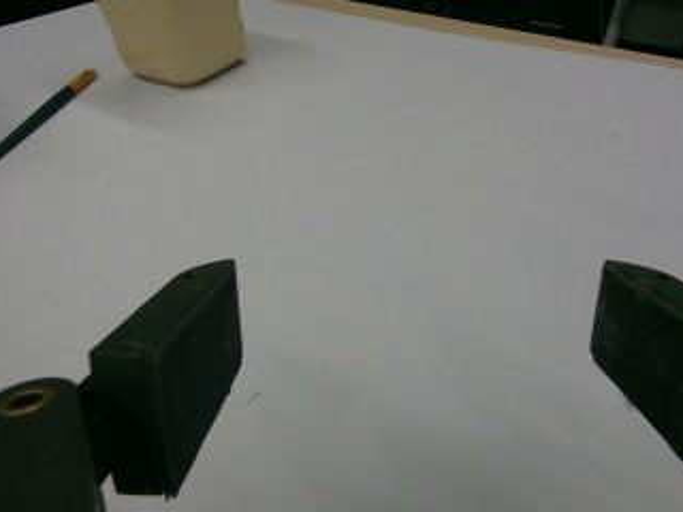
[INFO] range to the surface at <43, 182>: 291 millimeters
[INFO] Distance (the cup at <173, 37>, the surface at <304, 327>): 263 millimeters
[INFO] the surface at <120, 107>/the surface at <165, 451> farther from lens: The surface at <120, 107>
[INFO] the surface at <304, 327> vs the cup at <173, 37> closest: The surface at <304, 327>
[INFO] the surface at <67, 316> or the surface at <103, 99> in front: The surface at <67, 316>
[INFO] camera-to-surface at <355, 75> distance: 376 millimeters
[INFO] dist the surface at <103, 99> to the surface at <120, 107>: 25 millimeters
